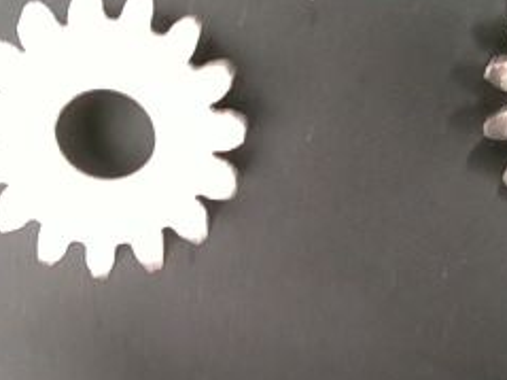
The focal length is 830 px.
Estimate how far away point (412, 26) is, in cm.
14.2
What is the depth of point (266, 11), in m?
0.14
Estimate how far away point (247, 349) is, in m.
0.15
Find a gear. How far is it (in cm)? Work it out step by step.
Pixel: (77, 58)
Opposite edges: (84, 247), (123, 8)
Span in pixels = √((123 − 84)² + (247 − 8)²) = 242 px
Actual span ≈ 3.5 cm
Distance = focal length × actual span / span in pixels = 830 × 3.5 / 242 = 12.0 cm
